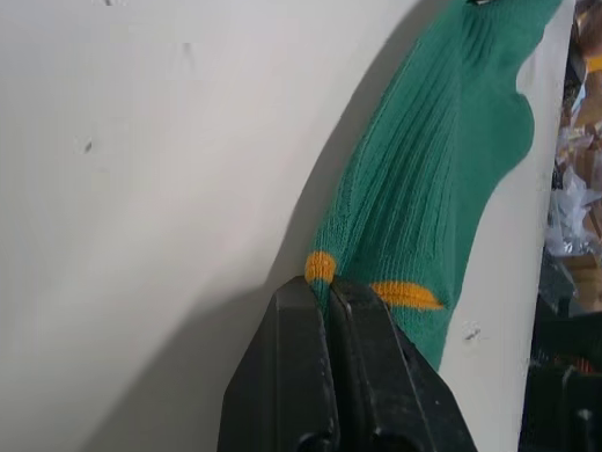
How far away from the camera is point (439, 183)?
11.8 cm

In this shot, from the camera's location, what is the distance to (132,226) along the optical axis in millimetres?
81

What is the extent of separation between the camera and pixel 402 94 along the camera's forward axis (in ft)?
0.428

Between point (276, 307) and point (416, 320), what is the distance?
3.6 cm

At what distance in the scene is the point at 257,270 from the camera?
0.312 ft

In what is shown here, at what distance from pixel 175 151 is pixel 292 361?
0.161ft

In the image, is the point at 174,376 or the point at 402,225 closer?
the point at 174,376

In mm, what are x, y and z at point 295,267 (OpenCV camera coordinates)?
(-1, 9, 102)

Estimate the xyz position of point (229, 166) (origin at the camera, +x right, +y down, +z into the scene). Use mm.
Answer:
(-15, -13, 98)

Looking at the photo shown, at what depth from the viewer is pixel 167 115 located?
0.092m

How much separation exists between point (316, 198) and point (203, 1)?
0.172 ft

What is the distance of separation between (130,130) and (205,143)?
0.016 m

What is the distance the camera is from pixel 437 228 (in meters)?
0.111

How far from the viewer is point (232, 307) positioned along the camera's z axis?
3.53 inches

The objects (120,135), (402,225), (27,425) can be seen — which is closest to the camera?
(27,425)

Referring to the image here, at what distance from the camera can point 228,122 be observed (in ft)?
0.332

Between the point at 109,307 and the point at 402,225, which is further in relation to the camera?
the point at 402,225

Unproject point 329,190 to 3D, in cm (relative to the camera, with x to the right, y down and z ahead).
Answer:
(0.7, -0.9, 11.3)

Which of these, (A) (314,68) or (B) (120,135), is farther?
(A) (314,68)

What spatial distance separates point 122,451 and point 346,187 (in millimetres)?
72

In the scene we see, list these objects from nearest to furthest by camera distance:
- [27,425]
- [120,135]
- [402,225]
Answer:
1. [27,425]
2. [120,135]
3. [402,225]

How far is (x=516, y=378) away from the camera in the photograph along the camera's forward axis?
0.570 ft
